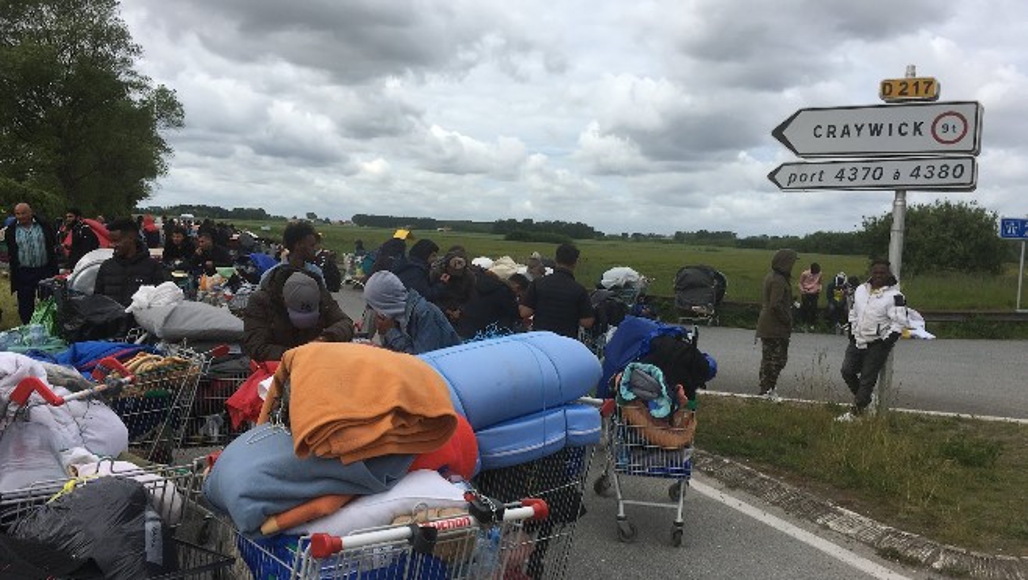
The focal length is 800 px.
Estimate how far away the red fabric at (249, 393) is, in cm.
433.6
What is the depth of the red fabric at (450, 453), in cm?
317.6
